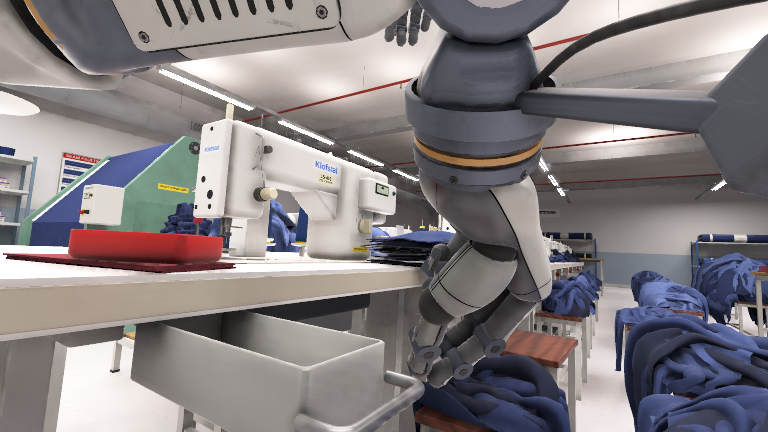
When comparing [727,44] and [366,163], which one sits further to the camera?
[366,163]

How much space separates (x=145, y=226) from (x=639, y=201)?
1287.4cm

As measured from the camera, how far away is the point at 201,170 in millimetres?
599

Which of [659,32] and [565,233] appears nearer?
[659,32]

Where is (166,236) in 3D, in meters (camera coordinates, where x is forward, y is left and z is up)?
(0.342, 0.213, -0.020)

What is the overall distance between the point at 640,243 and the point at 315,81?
35.964 ft

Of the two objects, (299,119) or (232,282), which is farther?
(299,119)

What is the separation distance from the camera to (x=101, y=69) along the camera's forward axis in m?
0.150

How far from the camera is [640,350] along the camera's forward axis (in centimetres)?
118.6

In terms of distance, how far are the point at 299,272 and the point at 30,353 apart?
309 mm

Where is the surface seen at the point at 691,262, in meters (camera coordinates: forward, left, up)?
(10.118, -8.901, -1.346)

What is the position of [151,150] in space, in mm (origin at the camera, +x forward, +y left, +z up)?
(3489, 2321, 654)

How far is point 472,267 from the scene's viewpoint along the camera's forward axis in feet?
0.572

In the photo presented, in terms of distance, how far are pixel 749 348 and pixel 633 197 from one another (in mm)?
12195

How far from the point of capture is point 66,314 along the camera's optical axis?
250mm

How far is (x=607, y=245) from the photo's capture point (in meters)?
11.310

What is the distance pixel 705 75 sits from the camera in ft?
13.620

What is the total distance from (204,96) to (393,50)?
3.644 meters

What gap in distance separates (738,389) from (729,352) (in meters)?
0.660

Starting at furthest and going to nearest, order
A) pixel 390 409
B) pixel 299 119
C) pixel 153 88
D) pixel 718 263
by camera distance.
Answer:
pixel 299 119
pixel 153 88
pixel 718 263
pixel 390 409

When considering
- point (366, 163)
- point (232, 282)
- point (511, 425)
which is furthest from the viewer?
point (366, 163)

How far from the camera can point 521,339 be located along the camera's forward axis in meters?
1.415

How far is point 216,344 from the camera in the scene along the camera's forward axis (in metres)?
0.266
